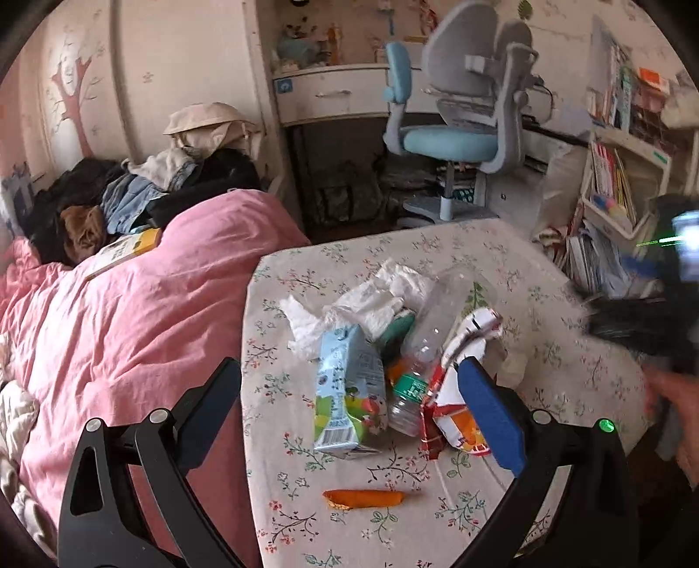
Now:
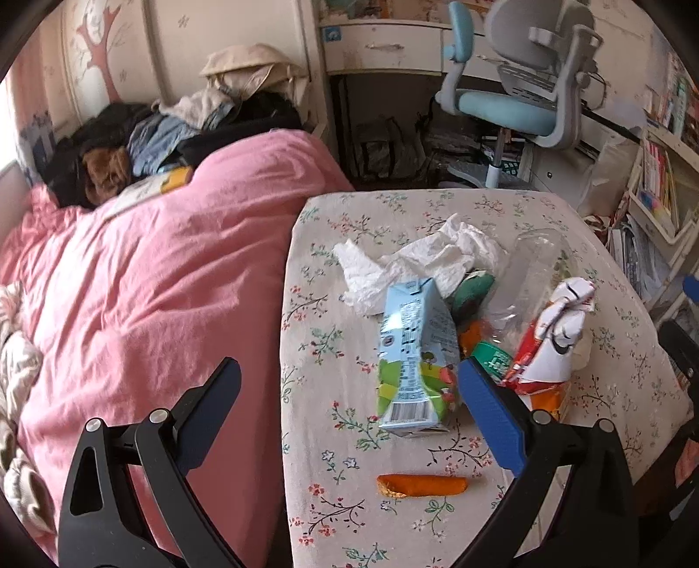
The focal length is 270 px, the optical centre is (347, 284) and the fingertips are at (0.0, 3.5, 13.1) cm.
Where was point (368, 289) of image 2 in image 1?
[307, 337]
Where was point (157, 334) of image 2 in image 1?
[139, 384]
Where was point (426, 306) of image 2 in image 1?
[350, 349]
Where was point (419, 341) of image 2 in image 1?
[344, 379]
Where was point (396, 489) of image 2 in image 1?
[339, 502]
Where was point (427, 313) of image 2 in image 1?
[351, 354]
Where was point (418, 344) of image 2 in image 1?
[343, 381]
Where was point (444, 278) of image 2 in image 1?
[374, 322]
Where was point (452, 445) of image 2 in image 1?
[390, 463]
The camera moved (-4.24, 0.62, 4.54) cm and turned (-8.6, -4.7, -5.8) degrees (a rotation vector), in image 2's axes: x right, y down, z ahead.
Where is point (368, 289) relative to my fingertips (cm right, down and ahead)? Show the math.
Match in image 1: (307, 337)
Lens distortion: small
Corrected for the turn = (307, 337) rotated by (8.6, 4.7, 5.8) degrees = (327, 292)
Shift in x = 327 - 368 = -41 px
Pixels from centre = 327 - 347 = -20 px
Depth = (focal length * move right - pixels from centre * move ahead) / shift = (270 * (-4.24) - (-20) * 4.54) / (-41) = (-1144.8 - (-90.8)) / (-41) = -1054 / (-41) = 25.7 cm
Right of the camera = (x - centre x) * depth / focal length = (368 - 347) * 25.7 / 270 = 2.0 cm
Down from the camera = (y - centre y) * depth / focal length = (289 - 284) * 25.7 / 270 = 0.5 cm
From the fingertips = (right, down, depth) - fingertips = (2.0, 0.5, 25.7) - (0.0, 3.5, 13.1) = (2.0, -3.0, 12.6) cm
Would the fingertips close on that exact spot? no
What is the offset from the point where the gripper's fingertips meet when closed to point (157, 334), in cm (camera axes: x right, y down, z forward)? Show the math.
Match in image 1: (139, 384)
Lens distortion: too large to triangulate
Depth: about 21.5 cm
Right of the camera: about -18.8 cm
Down from the camera: about 5.0 cm
From the fingertips = (right, down, depth) - fingertips = (-18.8, 5.0, 21.5) - (0.0, 3.5, 13.1) = (-18.8, 1.5, 8.4) cm
Would the fingertips close on that exact spot? no
